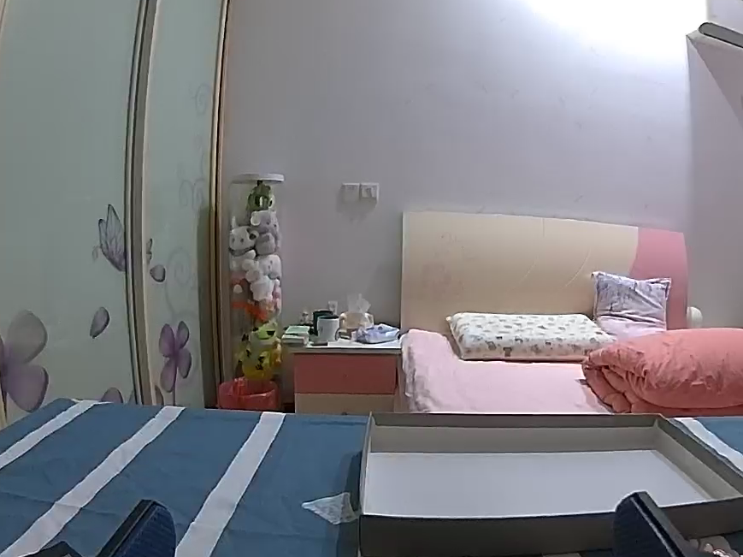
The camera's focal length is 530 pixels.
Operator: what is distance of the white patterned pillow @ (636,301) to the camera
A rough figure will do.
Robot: approx. 2288 millimeters
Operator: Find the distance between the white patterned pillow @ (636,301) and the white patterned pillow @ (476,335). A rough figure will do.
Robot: approx. 867 millimeters
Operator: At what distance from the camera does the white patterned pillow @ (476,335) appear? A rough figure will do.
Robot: approx. 2045 millimeters
